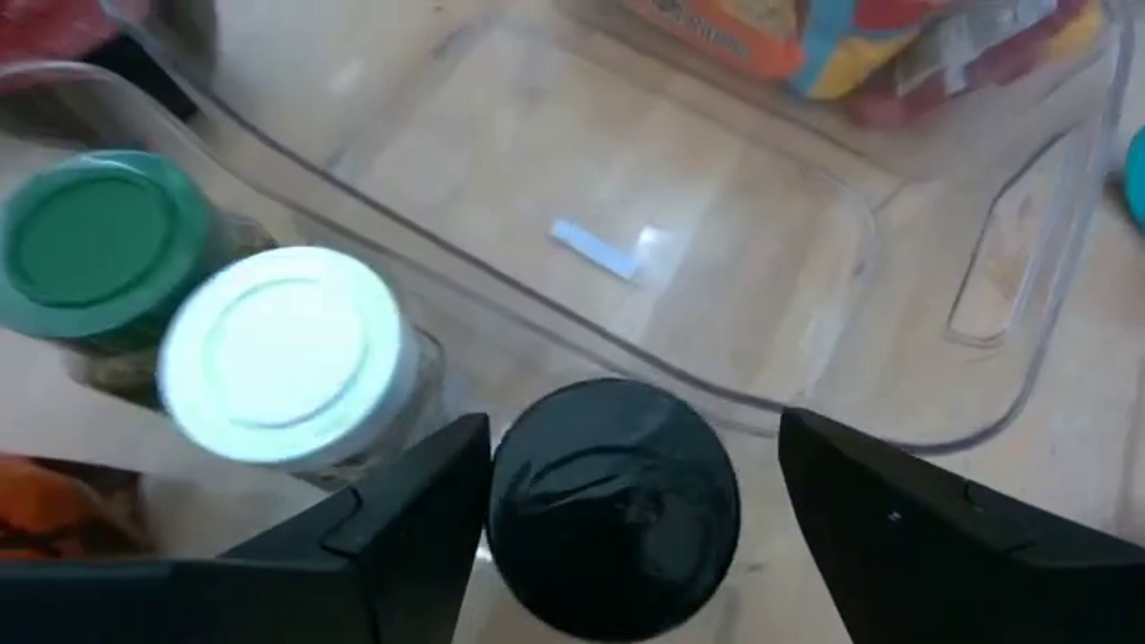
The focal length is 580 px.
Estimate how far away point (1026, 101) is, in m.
0.288
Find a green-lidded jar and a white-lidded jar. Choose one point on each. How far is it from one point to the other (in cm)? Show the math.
Green-lidded jar: pixel (102, 249), depth ≈ 11.6 cm
White-lidded jar: pixel (287, 364), depth ≈ 11.0 cm
Gap in the image plane ≈ 4.7 cm
Depth gap = 11.6 - 11.0 = 0.6 cm
Distance = √(gap in the image plane² + depth gap²) = √(4.7² + 0.6²) = 4.7 cm
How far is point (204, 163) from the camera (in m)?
0.256
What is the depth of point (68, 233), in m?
0.117
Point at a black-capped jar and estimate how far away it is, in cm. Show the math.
Position in the image: (614, 507)
Edges: (489, 509), (739, 509)
Size in pixels = 739 - 489 = 250 px
True size ≈ 3.8 cm
Depth = focal length × true size / size in pixels = 580 × 3.8 / 250 = 8.8 cm
